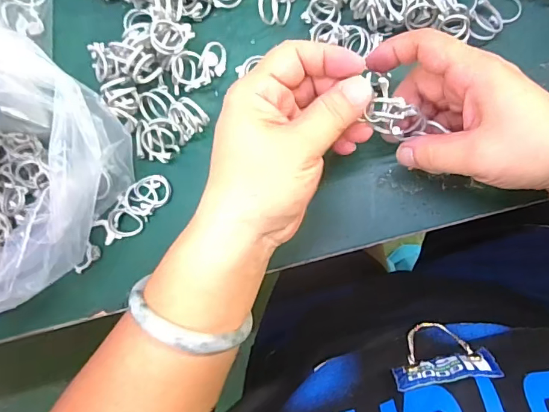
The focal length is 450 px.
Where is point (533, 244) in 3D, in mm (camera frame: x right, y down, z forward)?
(248, 37, 387)

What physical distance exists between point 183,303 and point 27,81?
151 mm

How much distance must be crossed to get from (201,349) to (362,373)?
0.279ft

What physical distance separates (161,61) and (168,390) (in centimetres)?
22.0

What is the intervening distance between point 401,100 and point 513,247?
24.1 centimetres

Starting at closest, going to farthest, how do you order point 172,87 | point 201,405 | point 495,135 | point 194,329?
point 495,135, point 194,329, point 201,405, point 172,87

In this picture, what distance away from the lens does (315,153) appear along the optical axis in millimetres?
225

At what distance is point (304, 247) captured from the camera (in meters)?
0.317

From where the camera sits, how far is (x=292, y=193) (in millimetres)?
224

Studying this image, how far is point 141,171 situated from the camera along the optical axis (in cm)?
33.8

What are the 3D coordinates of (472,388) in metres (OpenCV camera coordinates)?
(0.095, 0.087, 0.197)

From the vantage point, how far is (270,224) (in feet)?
0.763

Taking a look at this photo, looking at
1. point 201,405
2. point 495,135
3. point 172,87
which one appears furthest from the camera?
point 172,87

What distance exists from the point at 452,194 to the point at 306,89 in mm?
130

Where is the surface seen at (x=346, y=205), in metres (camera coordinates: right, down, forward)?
(0.054, -0.001, 0.314)

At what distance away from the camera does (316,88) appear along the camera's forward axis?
0.843 ft

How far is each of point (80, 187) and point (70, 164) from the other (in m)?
0.015

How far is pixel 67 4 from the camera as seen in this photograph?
367 mm

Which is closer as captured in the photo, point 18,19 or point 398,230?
point 398,230

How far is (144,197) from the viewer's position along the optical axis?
336 mm

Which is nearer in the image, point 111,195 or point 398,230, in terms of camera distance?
point 398,230

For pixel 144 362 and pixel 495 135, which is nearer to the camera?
pixel 495 135

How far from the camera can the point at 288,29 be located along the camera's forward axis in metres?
0.329
